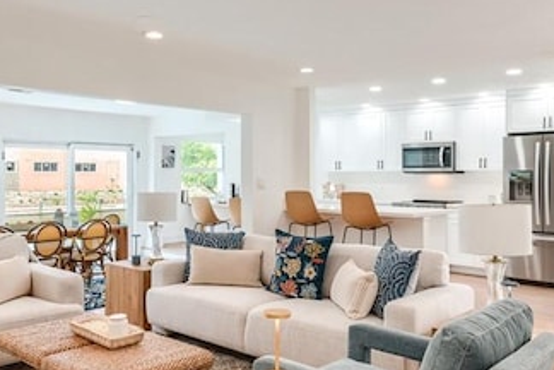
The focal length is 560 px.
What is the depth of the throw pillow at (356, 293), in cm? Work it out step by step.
Edges: (371, 270), (347, 316)
True size ≈ 32.4 cm
Size in pixels = √((371 - 347)² + (316 - 270)²) = 52 px
Depth = focal length · true size / size in pixels = 560 · 32.4 / 52 = 348.9 cm
